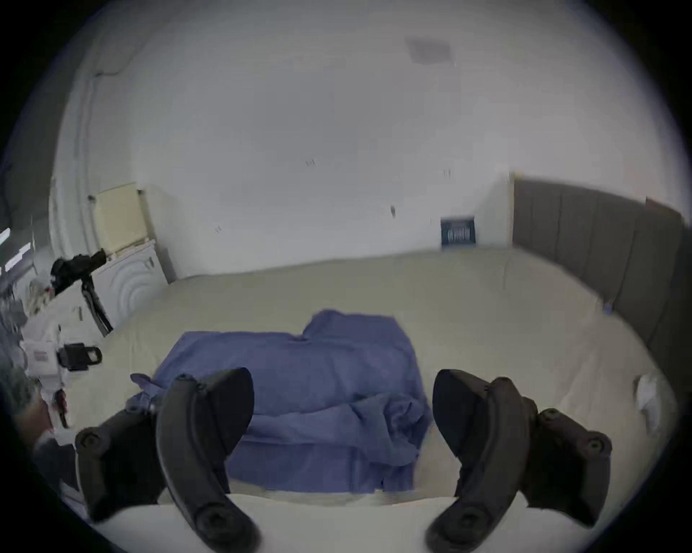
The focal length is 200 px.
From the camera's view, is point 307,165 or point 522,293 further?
point 307,165

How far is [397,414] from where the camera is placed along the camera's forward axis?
0.257 meters

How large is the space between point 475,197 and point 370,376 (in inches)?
37.92

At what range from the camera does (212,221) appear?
1016mm

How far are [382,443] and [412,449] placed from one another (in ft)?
0.142

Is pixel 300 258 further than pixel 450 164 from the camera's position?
Yes

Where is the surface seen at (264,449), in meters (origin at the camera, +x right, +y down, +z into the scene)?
(-0.119, 0.250, 0.212)

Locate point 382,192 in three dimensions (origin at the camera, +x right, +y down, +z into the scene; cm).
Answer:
(16.9, -39.0, 88.6)

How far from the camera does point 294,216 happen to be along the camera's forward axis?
96.8 centimetres

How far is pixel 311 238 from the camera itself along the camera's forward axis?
1005 millimetres

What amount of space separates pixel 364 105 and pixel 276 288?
919 millimetres

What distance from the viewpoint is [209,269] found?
1.148 metres

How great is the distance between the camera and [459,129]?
71.3cm

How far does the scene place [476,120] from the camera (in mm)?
672

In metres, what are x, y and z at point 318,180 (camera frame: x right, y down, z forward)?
(-0.128, -0.453, 0.891)

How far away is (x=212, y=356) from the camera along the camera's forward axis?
0.427 meters

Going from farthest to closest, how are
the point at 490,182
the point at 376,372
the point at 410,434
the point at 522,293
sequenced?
1. the point at 490,182
2. the point at 522,293
3. the point at 376,372
4. the point at 410,434

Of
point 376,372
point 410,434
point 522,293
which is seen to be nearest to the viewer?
point 410,434

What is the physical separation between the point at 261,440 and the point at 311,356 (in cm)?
20.1

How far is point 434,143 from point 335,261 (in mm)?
763

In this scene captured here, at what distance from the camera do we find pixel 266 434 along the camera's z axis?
0.764 feet

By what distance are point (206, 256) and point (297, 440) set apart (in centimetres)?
125.9
